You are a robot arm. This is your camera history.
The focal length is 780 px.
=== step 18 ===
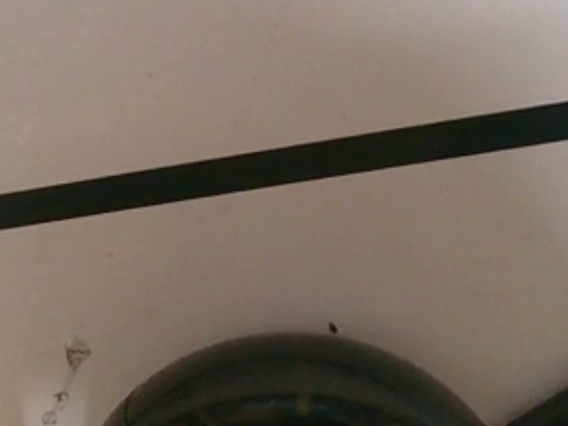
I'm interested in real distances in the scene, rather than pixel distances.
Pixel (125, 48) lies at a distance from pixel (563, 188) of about 48 mm.
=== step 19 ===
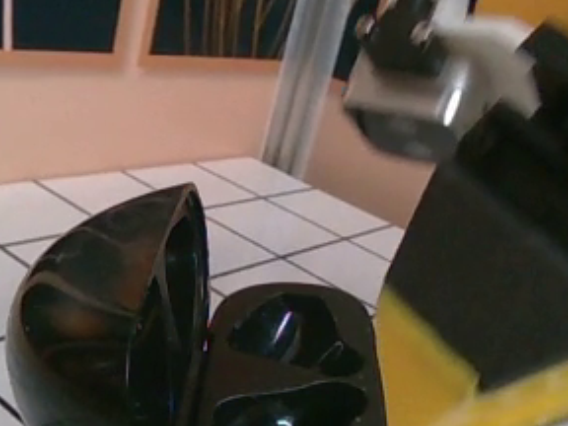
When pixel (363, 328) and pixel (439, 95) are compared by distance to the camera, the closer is pixel (363, 328).
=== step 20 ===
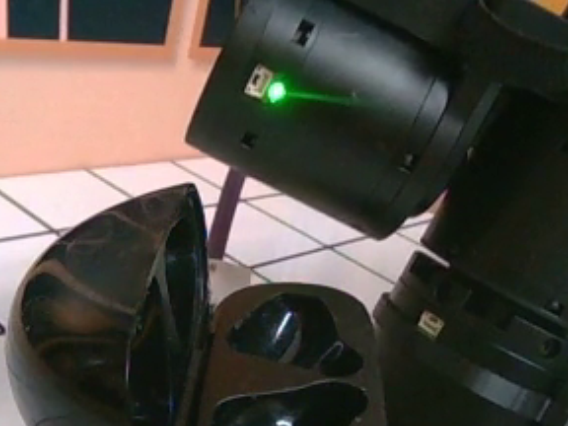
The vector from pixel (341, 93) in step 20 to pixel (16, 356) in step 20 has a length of 122 mm.
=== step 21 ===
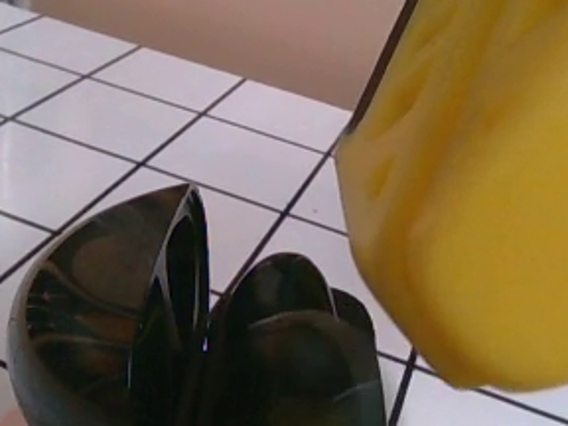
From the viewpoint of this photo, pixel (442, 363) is 65 mm away.
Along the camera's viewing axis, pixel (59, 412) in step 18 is 91 mm out.
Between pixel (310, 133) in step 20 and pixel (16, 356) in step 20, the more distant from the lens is pixel (310, 133) in step 20.
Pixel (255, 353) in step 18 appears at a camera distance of 82 mm.
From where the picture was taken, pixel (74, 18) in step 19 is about 637 mm away.
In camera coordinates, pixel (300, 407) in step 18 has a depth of 73 mm.
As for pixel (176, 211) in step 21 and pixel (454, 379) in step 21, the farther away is pixel (176, 211) in step 21.
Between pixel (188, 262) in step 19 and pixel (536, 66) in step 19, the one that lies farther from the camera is pixel (536, 66) in step 19.
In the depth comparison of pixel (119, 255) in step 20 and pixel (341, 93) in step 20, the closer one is pixel (119, 255) in step 20.
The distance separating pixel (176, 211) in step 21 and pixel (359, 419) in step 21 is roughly 33 mm.
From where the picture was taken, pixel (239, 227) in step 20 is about 641 mm away.
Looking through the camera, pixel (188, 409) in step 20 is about 77 mm away.
